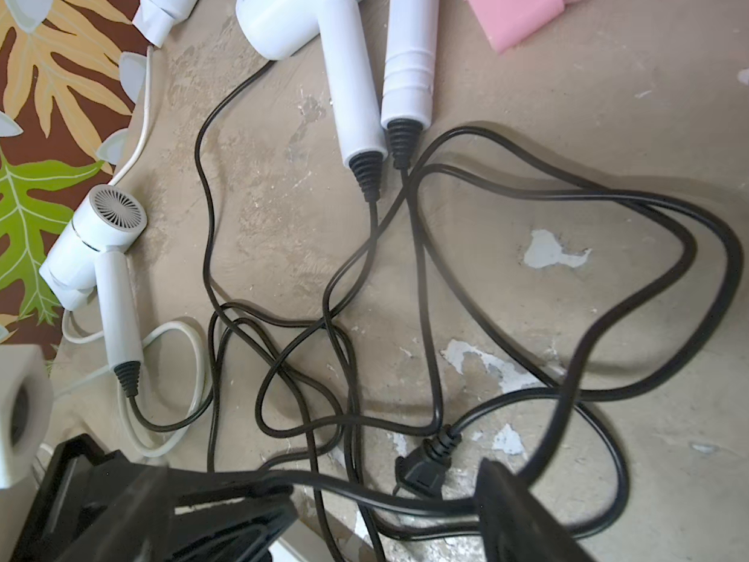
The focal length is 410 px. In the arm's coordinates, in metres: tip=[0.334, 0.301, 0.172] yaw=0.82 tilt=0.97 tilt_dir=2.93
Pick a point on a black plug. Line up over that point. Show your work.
Black plug: at (421, 471)
Spot straight below the gripper: (503, 443)
Offset right in the image ≈ -0.044 m
Offset up in the image ≈ -0.016 m
Image right, in the arm's axes = (cos(yaw), sin(yaw)) = (cos(0.82), sin(0.82)) = (0.682, 0.731)
Image up, in the arm's axes = (-sin(yaw), cos(yaw)) = (-0.731, 0.682)
Move = offset right × image right + offset up × image up = -0.044 × (0.682, 0.731) + (-0.016) × (-0.731, 0.682) = (-0.018, -0.043) m
New position = tip + move = (0.334, 0.301) + (-0.018, -0.043) = (0.316, 0.258) m
Distance to move = √((-0.018)² + (-0.043)²) = 0.047 m
Lined up already (within 0.02 m)? 0.047 ≥ 0.02, so no
